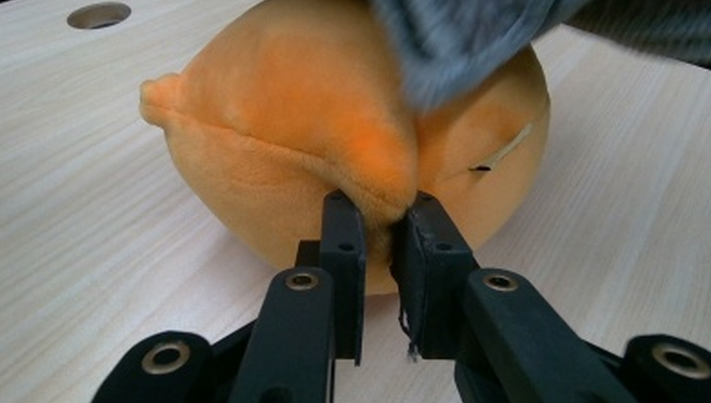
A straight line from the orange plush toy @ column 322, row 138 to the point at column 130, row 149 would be 17.5 cm long.
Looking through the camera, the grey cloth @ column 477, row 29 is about 10.6 cm away.
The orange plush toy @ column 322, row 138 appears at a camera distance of 9.1 cm.
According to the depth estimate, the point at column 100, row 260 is 17.2 cm from the camera.
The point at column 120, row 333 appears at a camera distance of 15.2 cm.
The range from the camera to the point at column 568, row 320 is 16.3 cm.
